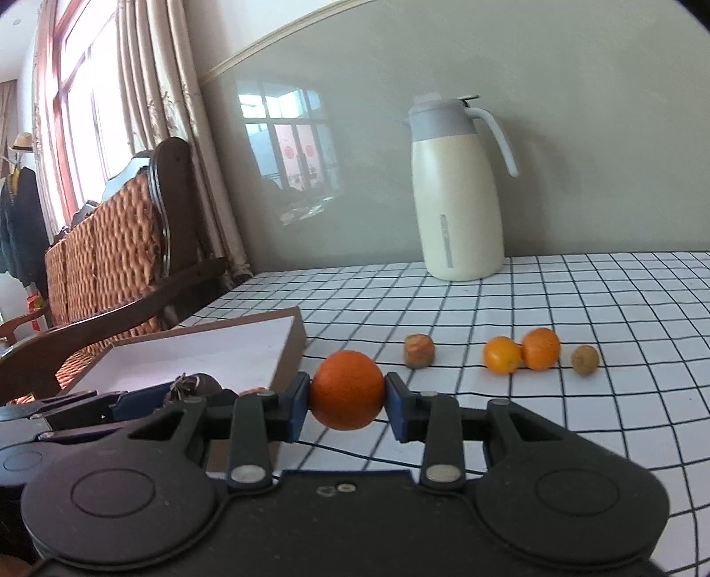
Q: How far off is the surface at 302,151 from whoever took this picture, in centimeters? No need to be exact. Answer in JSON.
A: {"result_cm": 67}
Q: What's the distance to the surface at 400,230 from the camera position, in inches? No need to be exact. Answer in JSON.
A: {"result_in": 25}
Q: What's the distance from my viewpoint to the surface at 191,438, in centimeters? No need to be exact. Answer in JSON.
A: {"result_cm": 7}
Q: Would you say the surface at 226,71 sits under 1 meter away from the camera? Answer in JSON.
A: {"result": true}
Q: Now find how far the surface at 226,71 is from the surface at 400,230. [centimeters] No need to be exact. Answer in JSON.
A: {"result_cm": 60}
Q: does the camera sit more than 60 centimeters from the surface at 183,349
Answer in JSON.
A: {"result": false}
